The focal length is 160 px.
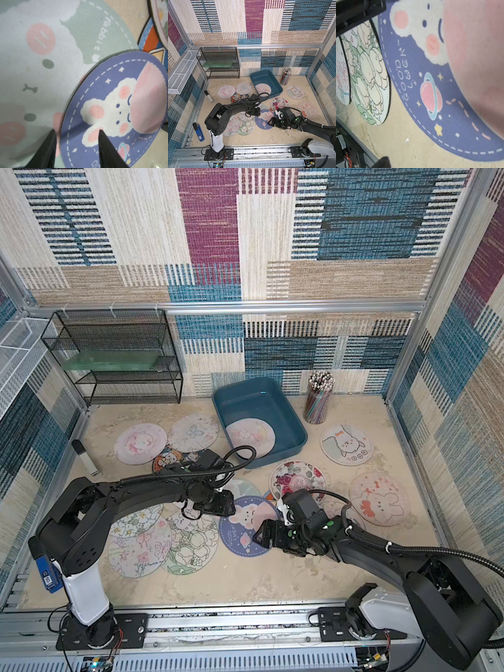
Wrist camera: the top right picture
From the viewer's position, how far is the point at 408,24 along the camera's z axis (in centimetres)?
15.2

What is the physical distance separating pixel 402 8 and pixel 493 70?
102 millimetres

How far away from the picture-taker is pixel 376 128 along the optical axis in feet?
0.94

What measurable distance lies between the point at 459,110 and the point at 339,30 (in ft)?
0.37

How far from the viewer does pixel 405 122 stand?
20.8 cm

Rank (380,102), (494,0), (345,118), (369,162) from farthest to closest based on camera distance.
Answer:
(345,118) → (369,162) → (380,102) → (494,0)

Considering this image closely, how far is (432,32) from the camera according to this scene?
130 mm

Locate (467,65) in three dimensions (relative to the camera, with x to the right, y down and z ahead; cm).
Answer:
(3.3, -1.2, 10.9)

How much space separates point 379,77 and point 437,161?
124mm

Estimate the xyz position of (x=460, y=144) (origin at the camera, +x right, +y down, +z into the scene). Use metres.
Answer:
(0.035, 0.048, 0.135)

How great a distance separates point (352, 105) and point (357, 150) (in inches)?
3.64

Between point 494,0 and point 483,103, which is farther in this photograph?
point 483,103

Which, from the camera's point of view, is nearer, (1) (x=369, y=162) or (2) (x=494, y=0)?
(2) (x=494, y=0)

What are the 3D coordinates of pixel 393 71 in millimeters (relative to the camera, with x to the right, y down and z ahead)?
(-27, -13, 197)

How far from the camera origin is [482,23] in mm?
91

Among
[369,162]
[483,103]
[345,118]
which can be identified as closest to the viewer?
[483,103]

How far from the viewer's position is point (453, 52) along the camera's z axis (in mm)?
117

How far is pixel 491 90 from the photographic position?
0.10 meters

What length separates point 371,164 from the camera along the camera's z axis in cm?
36.2

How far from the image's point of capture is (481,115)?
10.9 centimetres

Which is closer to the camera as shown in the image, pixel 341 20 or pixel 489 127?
pixel 489 127

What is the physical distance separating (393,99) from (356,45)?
105 mm

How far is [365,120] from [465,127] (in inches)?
9.07
